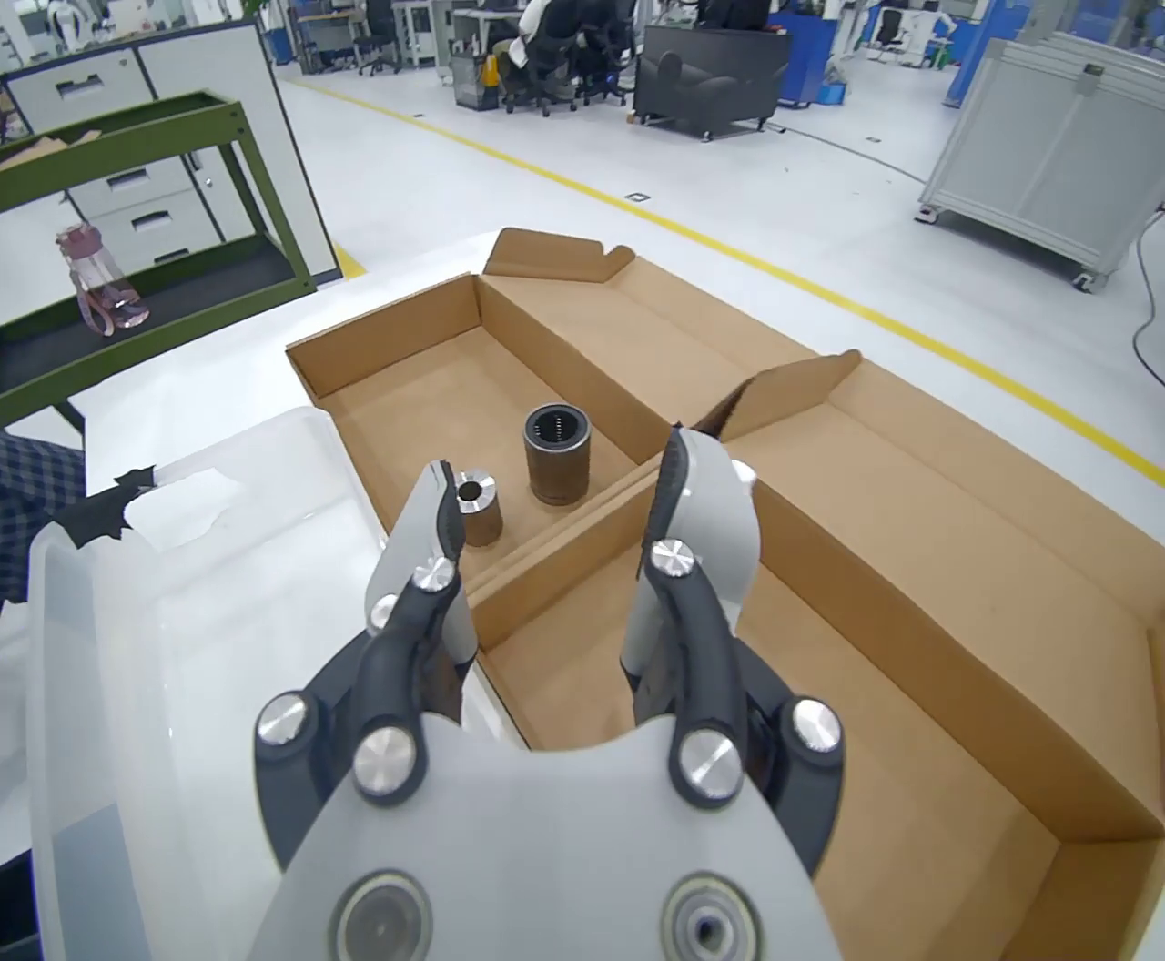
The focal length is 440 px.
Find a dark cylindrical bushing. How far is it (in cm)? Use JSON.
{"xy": [556, 485], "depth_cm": 35.1}
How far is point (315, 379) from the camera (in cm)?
44.8
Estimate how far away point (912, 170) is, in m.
2.855
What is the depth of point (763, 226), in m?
2.144
